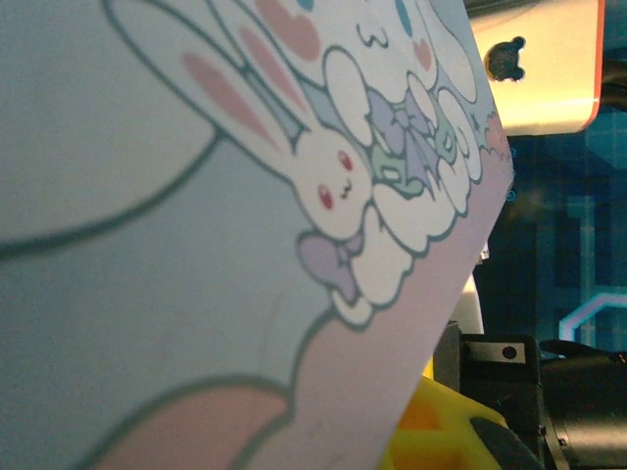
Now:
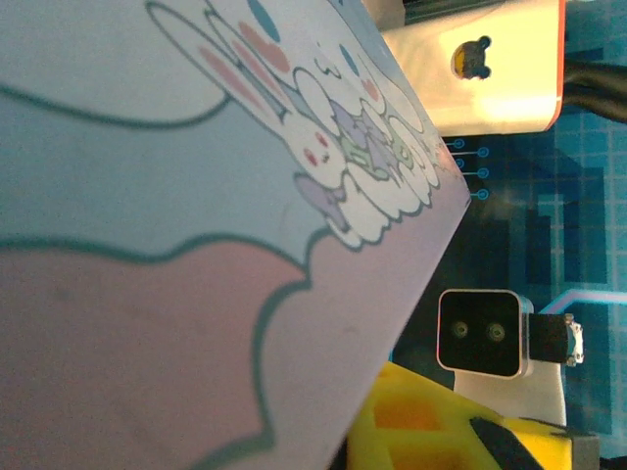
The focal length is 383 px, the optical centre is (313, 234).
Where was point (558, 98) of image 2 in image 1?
[596, 99]
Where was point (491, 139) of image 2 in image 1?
[520, 140]
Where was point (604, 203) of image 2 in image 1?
out of view
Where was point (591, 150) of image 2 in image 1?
[623, 150]
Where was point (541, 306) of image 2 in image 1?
[569, 310]
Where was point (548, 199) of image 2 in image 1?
[578, 200]
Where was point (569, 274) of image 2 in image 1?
[600, 277]
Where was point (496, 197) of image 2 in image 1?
[523, 198]
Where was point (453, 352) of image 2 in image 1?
moved
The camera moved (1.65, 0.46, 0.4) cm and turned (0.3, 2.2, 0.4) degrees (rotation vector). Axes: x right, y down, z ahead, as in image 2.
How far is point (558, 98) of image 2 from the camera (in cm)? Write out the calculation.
Same point in image 1: (596, 99)
Lens distortion: small
With the camera's turn undone = (596, 99) rotated by (-0.3, -2.2, -0.4) degrees = (572, 103)
Disparity in x = 572 − 558 = 14 px
Pixels from centre = 572 − 313 = 259 px
Depth = (focal length × move right − pixels from centre × move ahead) / disparity = (383 × 1.65 − 259 × 0.4) / 14 = (631.95 − 103.6) / 14 = 528.35 / 14 = 37.7 cm
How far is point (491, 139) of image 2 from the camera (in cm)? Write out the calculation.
Same point in image 1: (520, 140)
Lens distortion: small
With the camera's turn undone = (520, 140) rotated by (-0.3, -2.2, -0.4) degrees = (500, 143)
Disparity in x = 500 − 491 = 9 px, too small to triangulate
Depth ≈ 63.8 cm
